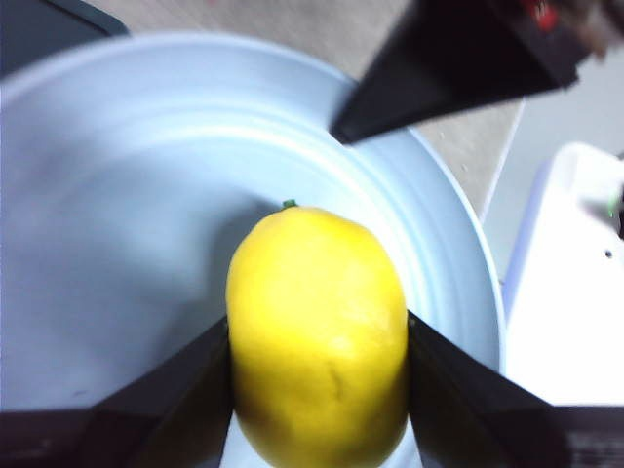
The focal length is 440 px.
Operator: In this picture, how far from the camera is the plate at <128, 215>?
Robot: 178 millimetres
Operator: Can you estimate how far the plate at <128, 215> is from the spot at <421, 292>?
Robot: 133 millimetres
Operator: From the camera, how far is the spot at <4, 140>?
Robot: 147 millimetres
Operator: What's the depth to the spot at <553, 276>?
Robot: 310 millimetres
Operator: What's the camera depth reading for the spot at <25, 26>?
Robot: 298 millimetres
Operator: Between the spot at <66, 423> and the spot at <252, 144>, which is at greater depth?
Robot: The spot at <252, 144>
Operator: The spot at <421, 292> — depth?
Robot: 208 millimetres
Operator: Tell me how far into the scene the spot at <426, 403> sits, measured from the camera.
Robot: 102 millimetres
